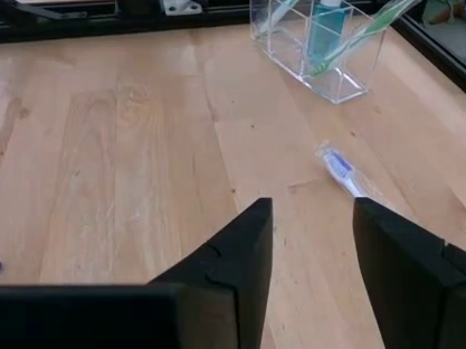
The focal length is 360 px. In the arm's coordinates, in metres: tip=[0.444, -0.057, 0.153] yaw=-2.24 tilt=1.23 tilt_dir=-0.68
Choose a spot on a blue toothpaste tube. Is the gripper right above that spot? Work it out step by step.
Blue toothpaste tube: at (329, 7)
Spot straight below the gripper: below the image
Offset right in the image ≈ 0.046 m
Offset up in the image ≈ 0.342 m
Image right, in the arm's axes = (cos(yaw), sin(yaw)) = (cos(-2.24), sin(-2.24)) = (-0.620, -0.784)
Image up, in the arm's axes = (-sin(yaw), cos(yaw)) = (0.784, -0.620)
Move = offset right * image right + offset up * image up = 0.046 * (-0.620, -0.784) + 0.342 * (0.784, -0.620) = (0.240, -0.248) m
Target = tip + move = (0.444, -0.057) + (0.240, -0.248) = (0.684, -0.305) m
Distance to move = sqrt(0.240^2 + (-0.248)^2) = 0.345 m
Lined up (within 0.02 m)? 0.345 >= 0.02, so no
